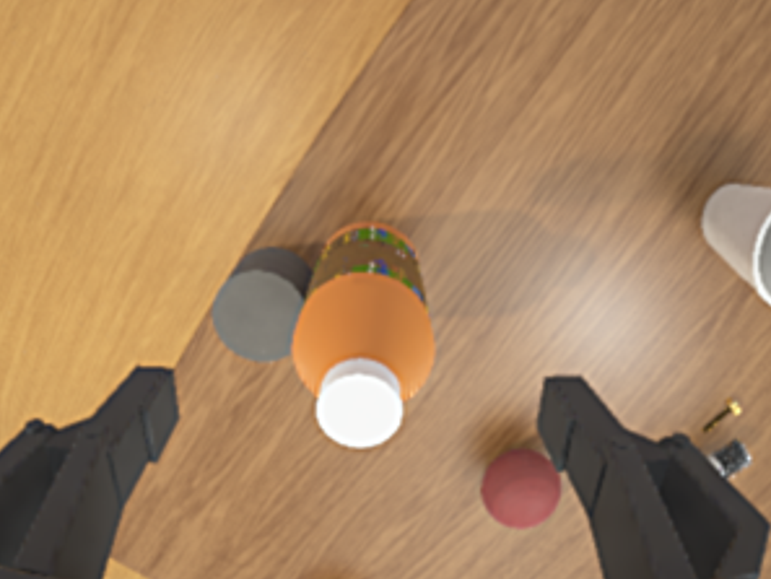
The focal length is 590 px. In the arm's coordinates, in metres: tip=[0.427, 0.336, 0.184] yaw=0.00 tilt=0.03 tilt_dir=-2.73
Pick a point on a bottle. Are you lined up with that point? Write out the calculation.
Bottle: at (364, 333)
Spot straight below the gripper: (371, 219)
Offset right in the picture: about 0.000 m
Offset up in the picture: about -0.014 m
Picture right, in the arm's axes = (cos(yaw), sin(yaw)) = (cos(0.00), sin(0.00)) = (1.000, 0.000)
Picture up, in the arm's axes = (-sin(yaw), cos(yaw)) = (0.000, 1.000)
Move = offset right * picture right + offset up * picture up = 0.000 * (1.000, 0.000) + (-0.014) * (0.000, 1.000) = (0.000, -0.014) m
Goal = tip + move = (0.427, 0.336) + (0.000, -0.014) = (0.427, 0.322) m
Distance to move = sqrt(0.000^2 + (-0.014)^2) = 0.014 m
Lined up (within 0.02 m)? 0.014 < 0.02, so yes
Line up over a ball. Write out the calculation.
Ball: at (520, 489)
Spot straight below the gripper: (371, 219)
Offset right in the picture: about 0.102 m
Offset up in the picture: about -0.159 m
Picture right, in the arm's axes = (cos(yaw), sin(yaw)) = (cos(0.00), sin(0.00)) = (1.000, 0.000)
Picture up, in the arm's axes = (-sin(yaw), cos(yaw)) = (0.000, 1.000)
Move = offset right * picture right + offset up * picture up = 0.102 * (1.000, 0.000) + (-0.159) * (0.000, 1.000) = (0.102, -0.159) m
Goal = tip + move = (0.427, 0.336) + (0.102, -0.159) = (0.529, 0.177) m
Distance to move = sqrt(0.102^2 + (-0.159)^2) = 0.189 m
Lined up already (within 0.02 m)? 0.189 >= 0.02, so no
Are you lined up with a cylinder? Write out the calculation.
Cylinder: at (263, 305)
Spot straight below the gripper: (371, 219)
Offset right in the picture: about -0.057 m
Offset up in the picture: about -0.039 m
Picture right, in the arm's axes = (cos(yaw), sin(yaw)) = (cos(0.00), sin(0.00)) = (1.000, 0.000)
Picture up, in the arm's axes = (-sin(yaw), cos(yaw)) = (0.000, 1.000)
Move = offset right * picture right + offset up * picture up = -0.057 * (1.000, 0.000) + (-0.039) * (0.000, 1.000) = (-0.057, -0.039) m
Goal = tip + move = (0.427, 0.336) + (-0.057, -0.039) = (0.370, 0.297) m
Distance to move = sqrt((-0.057)^2 + (-0.039)^2) = 0.069 m
Lined up (within 0.02 m)? 0.069 >= 0.02, so no
